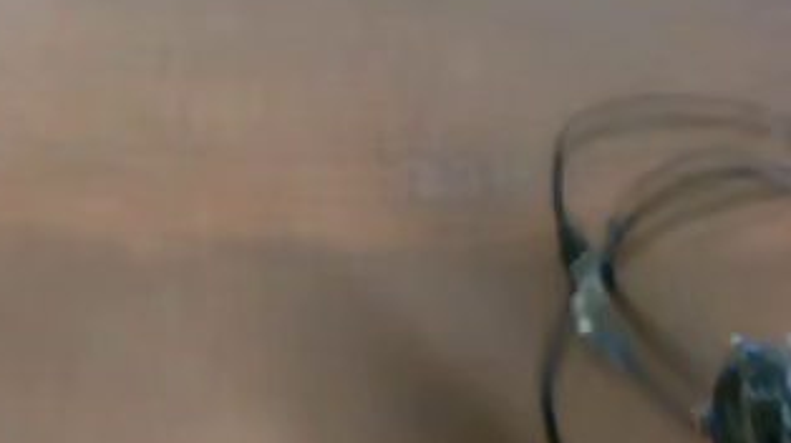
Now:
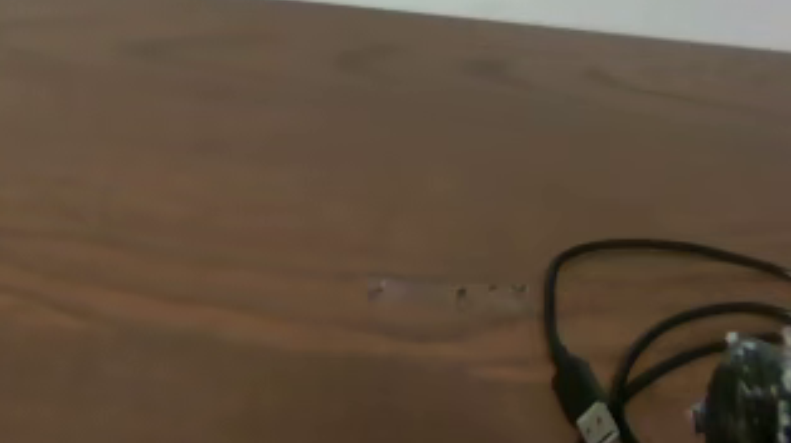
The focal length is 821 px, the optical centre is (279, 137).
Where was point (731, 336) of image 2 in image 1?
[712, 182]
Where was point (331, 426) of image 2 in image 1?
[385, 297]
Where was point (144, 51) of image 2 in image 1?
out of view
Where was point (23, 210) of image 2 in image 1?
[121, 142]
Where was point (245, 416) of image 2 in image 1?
[320, 296]
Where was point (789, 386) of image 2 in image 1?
on the gripper
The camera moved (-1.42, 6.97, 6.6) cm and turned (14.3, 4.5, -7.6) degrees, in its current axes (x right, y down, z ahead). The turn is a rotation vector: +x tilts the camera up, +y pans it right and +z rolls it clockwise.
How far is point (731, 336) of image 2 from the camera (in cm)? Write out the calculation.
In image 1: (712, 182)
Lens distortion: small
Corrected for the turn = (712, 182) rotated by (-14.3, -4.5, 7.6) degrees = (630, 444)
Disparity in y = 444 - 336 = 108 px
Pixels from centre = 444 - 137 = 307 px
Depth = (focal length * move down - pixels from centre * move ahead) / disparity = (821 * 6.97 - 307 * 6.6) / 108 = (5722.37 - 2026.2) / 108 = 3696.17 / 108 = 34.2 cm
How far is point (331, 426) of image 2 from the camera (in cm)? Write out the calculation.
In image 1: (385, 297)
Lens distortion: small
Corrected for the turn = (385, 297) rotated by (-14.3, -4.5, 7.6) degrees = (288, 533)
Disparity in y = 533 - 426 = 107 px
Pixels from centre = 533 - 137 = 396 px
Depth = (focal length * move down - pixels from centre * move ahead) / disparity = (821 * 6.97 - 396 * 6.6) / 107 = (5722.37 - 2613.6) / 107 = 3108.77 / 107 = 29.1 cm
